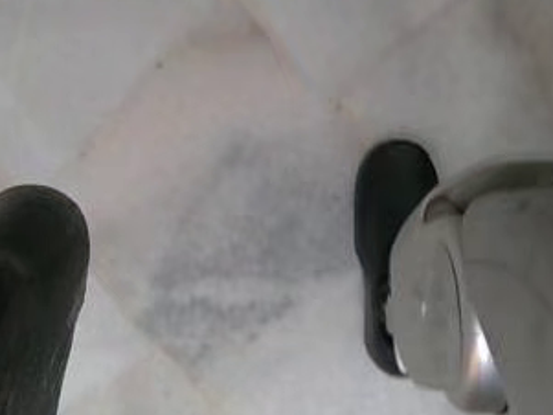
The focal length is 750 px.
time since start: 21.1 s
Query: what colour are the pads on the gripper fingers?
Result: they're black.
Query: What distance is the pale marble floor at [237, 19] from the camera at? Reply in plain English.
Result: I'd say 0.584 m.
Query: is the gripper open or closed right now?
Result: it's open, with a wide gap between the two fingers.
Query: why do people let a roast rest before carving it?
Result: resting helps the meat hold onto its juices when it's sliced.
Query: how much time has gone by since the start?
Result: 21.1 s
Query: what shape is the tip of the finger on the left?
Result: rounded
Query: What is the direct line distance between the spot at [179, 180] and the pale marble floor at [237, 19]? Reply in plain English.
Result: Best guess: 0.137 m.
